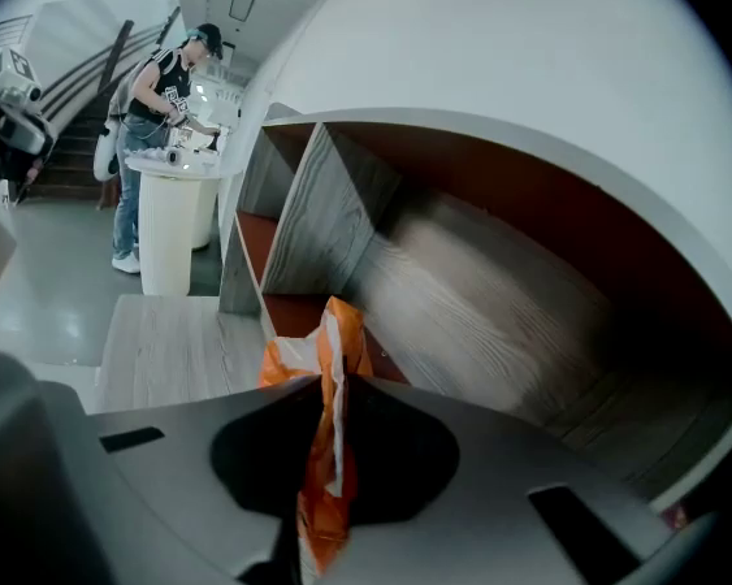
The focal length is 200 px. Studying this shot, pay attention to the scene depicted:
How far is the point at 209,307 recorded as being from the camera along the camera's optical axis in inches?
20.59

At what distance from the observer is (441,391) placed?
209 mm

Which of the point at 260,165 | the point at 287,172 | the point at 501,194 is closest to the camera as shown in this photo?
the point at 501,194

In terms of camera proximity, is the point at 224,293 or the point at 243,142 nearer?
the point at 224,293

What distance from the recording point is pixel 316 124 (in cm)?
14.7

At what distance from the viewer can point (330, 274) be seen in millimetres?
282

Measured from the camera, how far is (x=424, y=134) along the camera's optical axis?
0.089m

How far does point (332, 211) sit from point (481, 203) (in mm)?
159

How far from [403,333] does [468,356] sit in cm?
8.2

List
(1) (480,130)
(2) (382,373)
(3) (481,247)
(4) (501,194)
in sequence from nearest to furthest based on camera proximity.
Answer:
(1) (480,130), (4) (501,194), (3) (481,247), (2) (382,373)

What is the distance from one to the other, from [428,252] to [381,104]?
265 mm

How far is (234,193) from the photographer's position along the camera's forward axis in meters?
1.132

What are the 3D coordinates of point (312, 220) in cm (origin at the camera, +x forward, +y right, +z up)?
(20.7, -5.9, 8.2)

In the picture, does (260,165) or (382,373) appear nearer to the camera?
(382,373)

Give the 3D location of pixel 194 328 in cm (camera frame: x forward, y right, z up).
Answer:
(43.9, -49.0, -11.1)

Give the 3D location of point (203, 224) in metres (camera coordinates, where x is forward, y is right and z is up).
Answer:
(1.234, -1.326, 0.557)

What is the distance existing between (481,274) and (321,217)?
0.599 ft

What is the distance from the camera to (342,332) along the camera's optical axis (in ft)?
0.367

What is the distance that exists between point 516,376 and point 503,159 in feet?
0.603

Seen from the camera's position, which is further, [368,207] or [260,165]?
[260,165]

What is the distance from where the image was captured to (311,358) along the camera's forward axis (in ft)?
0.403

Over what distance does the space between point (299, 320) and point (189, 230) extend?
102.5 cm

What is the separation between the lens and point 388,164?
0.694ft
